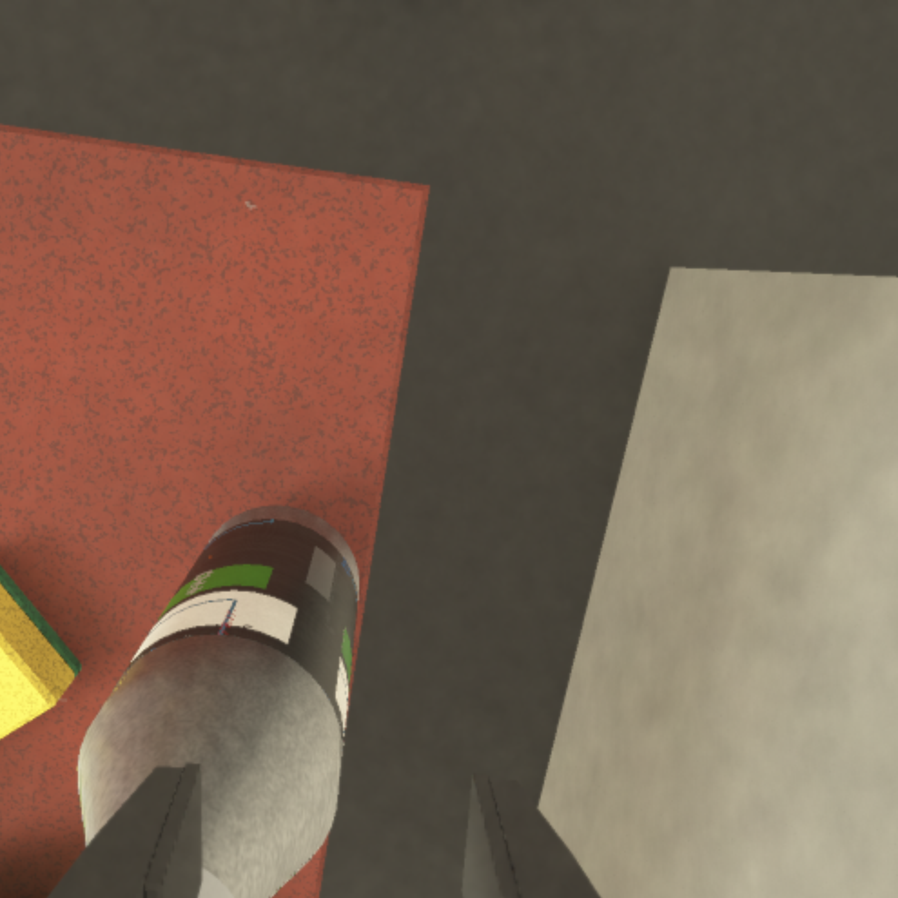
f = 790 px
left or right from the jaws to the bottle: Left
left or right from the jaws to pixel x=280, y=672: Left
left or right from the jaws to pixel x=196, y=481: Left
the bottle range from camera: 0.16 m
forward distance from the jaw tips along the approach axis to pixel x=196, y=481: 0.18 m
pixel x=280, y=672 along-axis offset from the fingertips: 0.07 m
